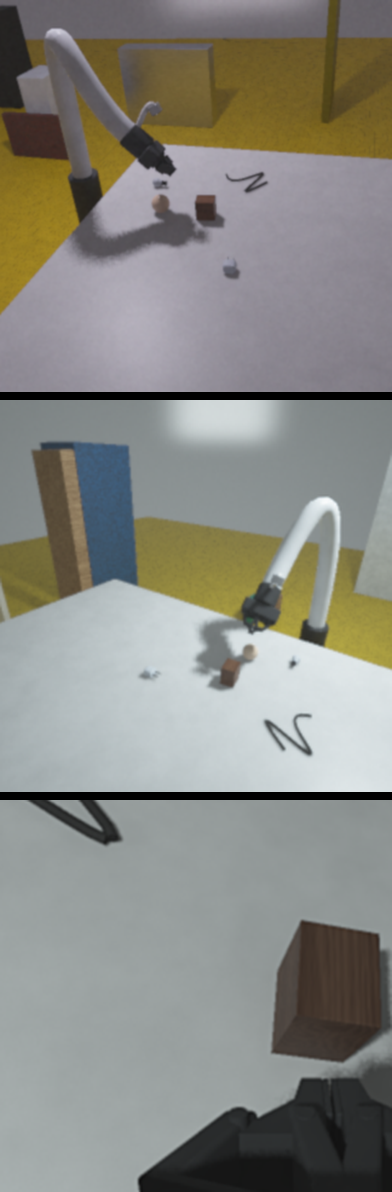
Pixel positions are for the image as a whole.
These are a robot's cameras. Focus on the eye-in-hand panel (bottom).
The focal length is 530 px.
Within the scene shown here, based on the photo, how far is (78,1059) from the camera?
0.845 ft

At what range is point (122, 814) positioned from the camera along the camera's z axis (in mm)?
319

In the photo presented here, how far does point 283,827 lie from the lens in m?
0.326

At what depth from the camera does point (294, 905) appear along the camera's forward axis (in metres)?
0.303

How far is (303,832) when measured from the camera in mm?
326

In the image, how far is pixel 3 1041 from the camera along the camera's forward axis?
25.9 cm

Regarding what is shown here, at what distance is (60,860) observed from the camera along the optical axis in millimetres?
302

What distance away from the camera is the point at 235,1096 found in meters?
0.255

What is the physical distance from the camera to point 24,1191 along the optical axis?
23.4 centimetres

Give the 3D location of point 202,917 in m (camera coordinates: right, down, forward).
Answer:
(0.005, -0.044, 0.294)
